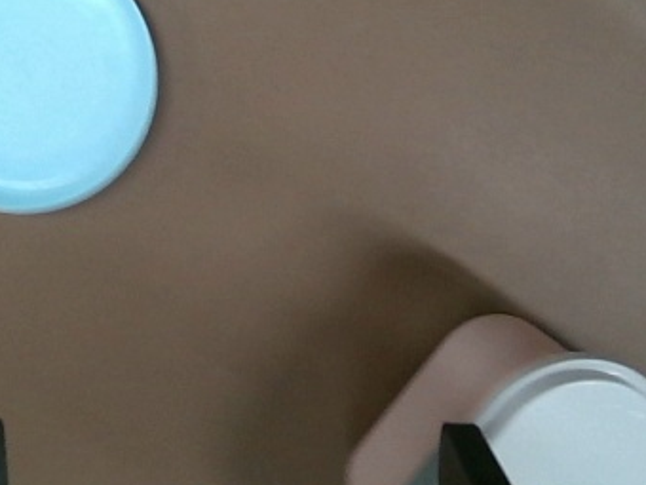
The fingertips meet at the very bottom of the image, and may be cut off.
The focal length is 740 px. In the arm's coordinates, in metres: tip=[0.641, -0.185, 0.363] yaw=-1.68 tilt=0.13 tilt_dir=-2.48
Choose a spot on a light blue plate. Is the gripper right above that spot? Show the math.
Light blue plate: at (10, 61)
Where the gripper would land: (207, 180)
Gap right in the picture ≈ -0.129 m
Gap up in the picture ≈ 0.086 m
Picture right, in the arm's axes = (cos(yaw), sin(yaw)) = (cos(-1.68), sin(-1.68)) = (-0.109, -0.994)
Picture up, in the arm's axes = (-sin(yaw), cos(yaw)) = (0.994, -0.109)
Move = gap right × picture right + gap up × picture up = -0.129 × (-0.109, -0.994) + 0.086 × (0.994, -0.109) = (0.100, 0.119) m
Goal = tip + move = (0.641, -0.185) + (0.100, 0.119) = (0.741, -0.066) m
Length of the move = √(0.100² + 0.119²) = 0.155 m
Lined up (within 0.02 m)? 0.155 ≥ 0.02, so no
